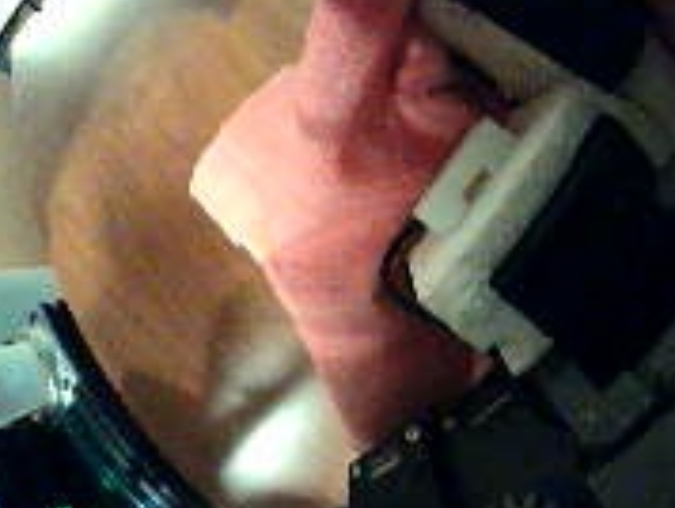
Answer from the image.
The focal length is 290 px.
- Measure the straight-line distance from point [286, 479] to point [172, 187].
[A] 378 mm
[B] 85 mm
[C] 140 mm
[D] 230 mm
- D
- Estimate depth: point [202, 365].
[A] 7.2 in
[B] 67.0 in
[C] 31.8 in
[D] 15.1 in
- A
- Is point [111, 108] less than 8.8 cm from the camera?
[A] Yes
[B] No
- B
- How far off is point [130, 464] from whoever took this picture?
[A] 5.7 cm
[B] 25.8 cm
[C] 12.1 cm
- B
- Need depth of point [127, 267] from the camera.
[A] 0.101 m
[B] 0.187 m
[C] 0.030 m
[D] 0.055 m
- B
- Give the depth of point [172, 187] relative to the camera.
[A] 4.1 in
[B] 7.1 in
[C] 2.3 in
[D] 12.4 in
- B
